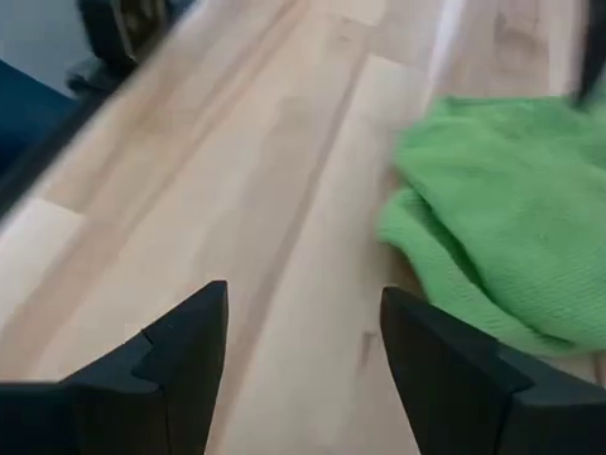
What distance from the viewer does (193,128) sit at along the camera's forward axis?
0.798 feet

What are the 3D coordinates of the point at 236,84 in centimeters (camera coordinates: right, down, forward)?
(-4.5, -9.6, 27.0)

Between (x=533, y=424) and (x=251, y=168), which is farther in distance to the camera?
(x=251, y=168)

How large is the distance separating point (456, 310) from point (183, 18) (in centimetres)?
27.4

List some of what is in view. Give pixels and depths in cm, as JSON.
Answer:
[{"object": "towel", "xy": [546, 216], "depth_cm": 21.4}]

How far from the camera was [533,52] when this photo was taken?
338 mm

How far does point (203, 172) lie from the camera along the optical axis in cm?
22.7

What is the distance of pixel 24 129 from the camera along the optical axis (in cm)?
55.5

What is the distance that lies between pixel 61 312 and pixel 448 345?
0.168 meters

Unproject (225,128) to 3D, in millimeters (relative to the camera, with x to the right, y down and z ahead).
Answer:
(-48, -61, 247)

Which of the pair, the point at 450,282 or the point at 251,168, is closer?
the point at 450,282

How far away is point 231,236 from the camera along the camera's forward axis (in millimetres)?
208

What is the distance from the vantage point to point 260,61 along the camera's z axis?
285 millimetres

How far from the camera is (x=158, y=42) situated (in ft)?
0.888

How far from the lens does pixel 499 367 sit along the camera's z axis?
0.067m

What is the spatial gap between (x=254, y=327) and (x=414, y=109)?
0.607 feet

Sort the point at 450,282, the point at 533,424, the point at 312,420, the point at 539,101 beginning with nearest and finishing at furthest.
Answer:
the point at 533,424
the point at 312,420
the point at 450,282
the point at 539,101

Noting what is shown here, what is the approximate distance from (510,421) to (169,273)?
0.162 m
